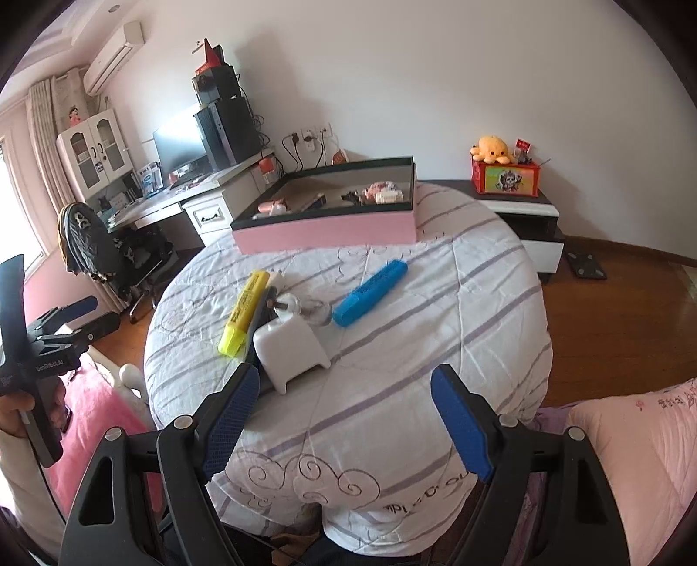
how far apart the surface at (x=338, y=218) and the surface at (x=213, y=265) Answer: 23.2 cm
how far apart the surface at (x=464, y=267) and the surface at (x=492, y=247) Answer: 5.8 cm
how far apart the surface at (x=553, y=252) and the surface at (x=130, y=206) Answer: 290.1 cm
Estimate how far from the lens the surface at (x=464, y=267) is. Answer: 27.9 cm
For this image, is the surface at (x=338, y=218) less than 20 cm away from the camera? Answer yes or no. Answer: no
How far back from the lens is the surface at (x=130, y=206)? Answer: 162.0 cm
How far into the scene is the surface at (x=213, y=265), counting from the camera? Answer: 41.8 cm
